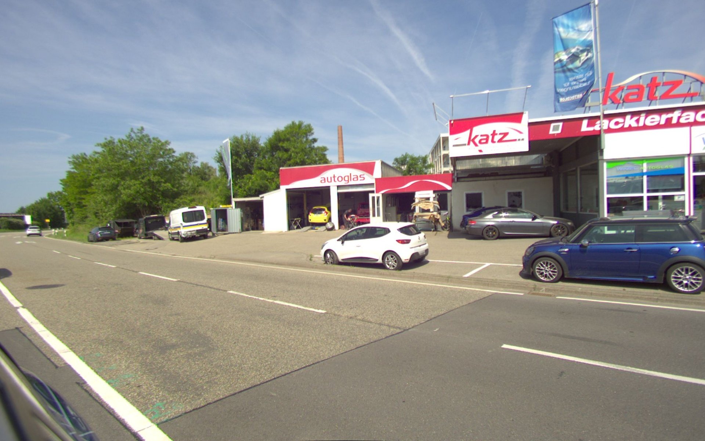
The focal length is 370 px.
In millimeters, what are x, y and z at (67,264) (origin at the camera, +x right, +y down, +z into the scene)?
(-13248, 2098, 17354)

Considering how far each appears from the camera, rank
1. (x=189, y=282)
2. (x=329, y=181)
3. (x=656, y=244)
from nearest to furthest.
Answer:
(x=656, y=244) < (x=189, y=282) < (x=329, y=181)

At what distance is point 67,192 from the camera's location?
2439 inches

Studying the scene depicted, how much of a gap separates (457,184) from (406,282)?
14.8 metres

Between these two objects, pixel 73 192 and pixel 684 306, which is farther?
pixel 73 192

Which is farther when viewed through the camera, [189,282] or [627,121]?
[627,121]

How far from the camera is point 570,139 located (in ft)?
46.0

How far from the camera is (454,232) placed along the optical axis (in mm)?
21895

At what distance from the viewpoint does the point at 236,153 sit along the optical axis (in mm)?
40356

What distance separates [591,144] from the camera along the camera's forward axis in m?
14.8

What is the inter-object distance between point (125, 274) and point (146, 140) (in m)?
36.9

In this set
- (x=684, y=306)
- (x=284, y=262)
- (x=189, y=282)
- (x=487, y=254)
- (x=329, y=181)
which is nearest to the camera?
(x=684, y=306)

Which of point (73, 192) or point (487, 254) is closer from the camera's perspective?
point (487, 254)

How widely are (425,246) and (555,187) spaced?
1198 cm

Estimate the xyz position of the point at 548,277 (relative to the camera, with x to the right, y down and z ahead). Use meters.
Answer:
(4.78, 1.33, 8.67)

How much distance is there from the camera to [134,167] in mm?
41848

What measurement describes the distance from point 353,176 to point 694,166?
1811cm

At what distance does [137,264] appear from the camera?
1705 cm

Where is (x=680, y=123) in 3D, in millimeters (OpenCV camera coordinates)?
(11782, -3291, 12961)

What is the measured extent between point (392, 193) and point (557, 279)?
52.5 ft

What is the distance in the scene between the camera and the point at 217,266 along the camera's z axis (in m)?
15.2

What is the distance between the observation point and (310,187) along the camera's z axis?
27670mm

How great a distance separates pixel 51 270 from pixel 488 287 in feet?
54.4
